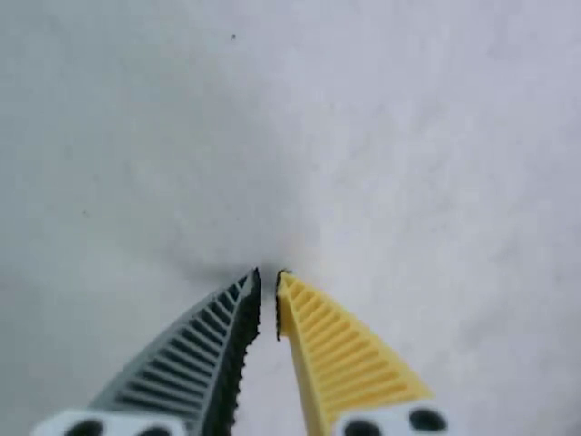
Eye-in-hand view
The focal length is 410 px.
Operator: Please tell me the depth of point (83, 203) as seen from the camera. (Unit: centimeters) Reply in plain English.
Robot: Point (83, 203) sits about 12.9 cm away.
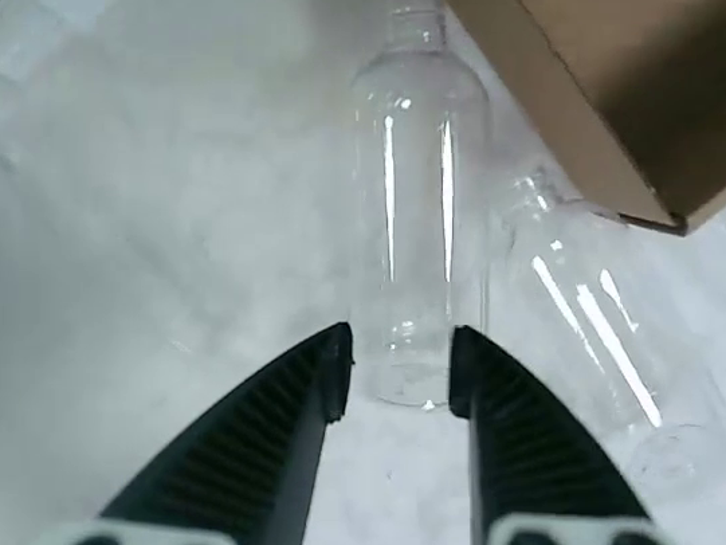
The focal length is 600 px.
Operator: Please tell me the depth of point (67, 230) as seen from the camera. (Unit: centimeters) Reply in plain English.
Robot: Point (67, 230) sits about 19.3 cm away.
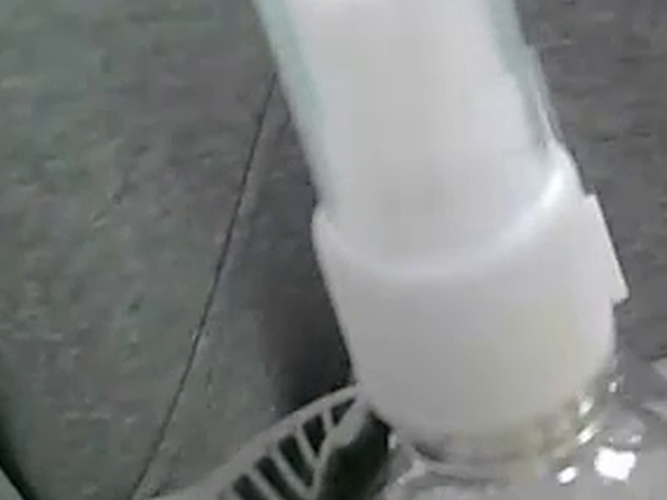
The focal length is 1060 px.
Operator: Please tell me the depth of point (221, 85) as seen from the camera. (Unit: centimeters) Reply in plain English.
Robot: Point (221, 85) sits about 33.0 cm away.
